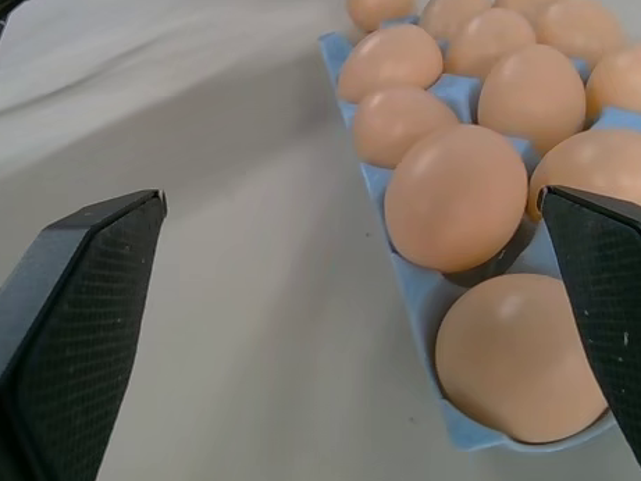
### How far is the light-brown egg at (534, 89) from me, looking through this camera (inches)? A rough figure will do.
Around 8 inches.

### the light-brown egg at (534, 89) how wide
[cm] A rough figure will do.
Around 4 centimeters, I'd say.

